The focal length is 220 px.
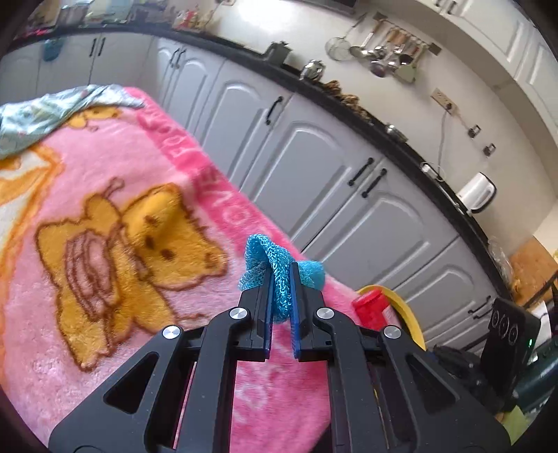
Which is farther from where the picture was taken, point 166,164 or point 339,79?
point 339,79

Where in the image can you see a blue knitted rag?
[269, 258]

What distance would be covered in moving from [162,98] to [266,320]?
56.89 inches

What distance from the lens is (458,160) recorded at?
855mm

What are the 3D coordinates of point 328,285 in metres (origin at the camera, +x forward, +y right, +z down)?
(0.292, 0.071, 0.091)

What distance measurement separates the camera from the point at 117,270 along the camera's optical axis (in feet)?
0.520

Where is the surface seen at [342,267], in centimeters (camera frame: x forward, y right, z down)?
(85.5, 26.6, 19.2)

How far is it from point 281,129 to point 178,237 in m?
0.666

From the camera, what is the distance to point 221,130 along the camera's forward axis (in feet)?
2.971

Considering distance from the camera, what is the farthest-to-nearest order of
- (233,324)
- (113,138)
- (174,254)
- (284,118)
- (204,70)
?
(204,70) > (284,118) > (113,138) > (174,254) > (233,324)

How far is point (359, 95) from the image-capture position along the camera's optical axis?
101.6 centimetres

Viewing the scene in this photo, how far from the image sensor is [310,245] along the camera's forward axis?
0.897 metres

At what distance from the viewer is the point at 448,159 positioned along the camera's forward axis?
887 mm

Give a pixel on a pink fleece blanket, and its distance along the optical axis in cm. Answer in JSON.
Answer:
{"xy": [105, 216], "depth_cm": 18.4}

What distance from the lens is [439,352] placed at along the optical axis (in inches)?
6.35

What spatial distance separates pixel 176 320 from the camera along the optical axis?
0.163 meters

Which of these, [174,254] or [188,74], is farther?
[188,74]

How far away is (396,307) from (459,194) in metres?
0.829

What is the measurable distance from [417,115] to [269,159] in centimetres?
87.3
